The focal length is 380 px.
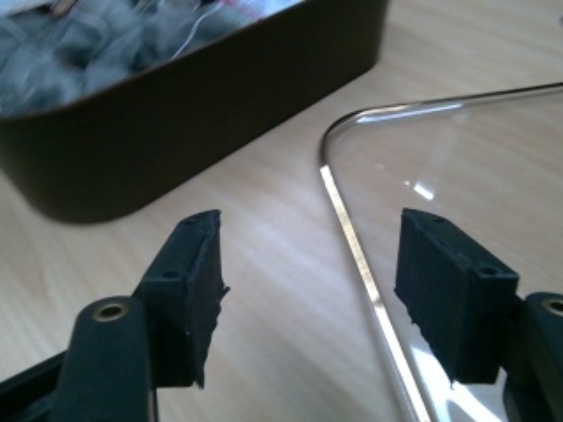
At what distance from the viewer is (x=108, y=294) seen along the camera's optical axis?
0.513 feet

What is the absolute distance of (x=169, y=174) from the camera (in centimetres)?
18.4

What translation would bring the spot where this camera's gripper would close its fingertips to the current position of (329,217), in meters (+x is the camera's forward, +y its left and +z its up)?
(0.067, -0.015, 0.004)

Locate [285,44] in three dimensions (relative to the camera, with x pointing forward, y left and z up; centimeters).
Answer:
(18.9, -0.2, 8.2)

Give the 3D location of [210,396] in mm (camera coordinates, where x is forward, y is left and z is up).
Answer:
(131, 25, -64)

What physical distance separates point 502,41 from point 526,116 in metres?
0.091

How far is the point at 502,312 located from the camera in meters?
0.066

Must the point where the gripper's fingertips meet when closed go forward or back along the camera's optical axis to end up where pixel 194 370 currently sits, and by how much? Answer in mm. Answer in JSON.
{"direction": "back", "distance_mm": 45}

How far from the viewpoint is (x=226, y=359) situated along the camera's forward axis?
139 millimetres

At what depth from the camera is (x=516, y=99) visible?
0.765 feet

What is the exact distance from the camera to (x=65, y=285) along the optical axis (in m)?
0.159

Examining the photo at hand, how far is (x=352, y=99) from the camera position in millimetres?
237

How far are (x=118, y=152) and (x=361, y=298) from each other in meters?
0.115

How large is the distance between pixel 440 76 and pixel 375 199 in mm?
121

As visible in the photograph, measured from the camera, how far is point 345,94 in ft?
0.790

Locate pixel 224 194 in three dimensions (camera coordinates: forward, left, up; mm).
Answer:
(190, 28, 8)

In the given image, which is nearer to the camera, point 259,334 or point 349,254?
point 259,334

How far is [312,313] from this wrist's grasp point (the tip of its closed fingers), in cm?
5.0

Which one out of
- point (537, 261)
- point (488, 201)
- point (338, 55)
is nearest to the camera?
point (537, 261)

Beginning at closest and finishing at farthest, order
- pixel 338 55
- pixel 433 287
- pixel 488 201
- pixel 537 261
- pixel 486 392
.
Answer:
pixel 433 287 < pixel 486 392 < pixel 537 261 < pixel 488 201 < pixel 338 55

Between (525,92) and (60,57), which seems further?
(525,92)

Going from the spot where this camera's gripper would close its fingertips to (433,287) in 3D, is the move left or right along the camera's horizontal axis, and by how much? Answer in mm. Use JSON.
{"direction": "right", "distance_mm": 23}

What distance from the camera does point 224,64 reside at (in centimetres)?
16.9

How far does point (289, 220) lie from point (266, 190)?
0.022 m

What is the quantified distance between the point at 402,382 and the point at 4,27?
242mm

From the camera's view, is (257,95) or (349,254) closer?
(349,254)

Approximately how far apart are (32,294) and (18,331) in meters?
0.016
